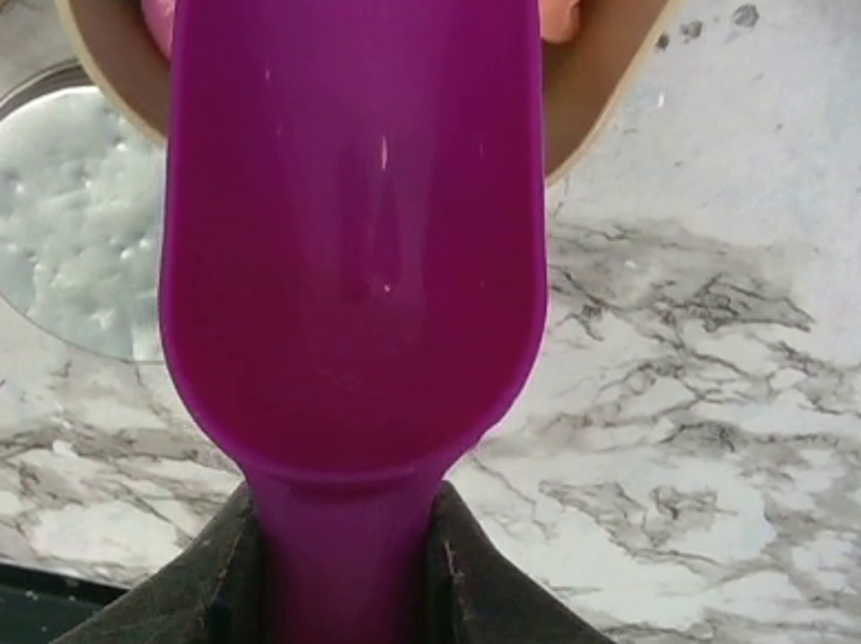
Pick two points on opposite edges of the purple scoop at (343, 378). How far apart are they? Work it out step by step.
Real size ~ 5.0 cm
Edges: (175, 378), (523, 378)
Size in the image = 523 - 175 = 348 px
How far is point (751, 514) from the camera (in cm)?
31.8
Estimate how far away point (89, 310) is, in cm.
23.2
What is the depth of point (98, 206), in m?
0.211
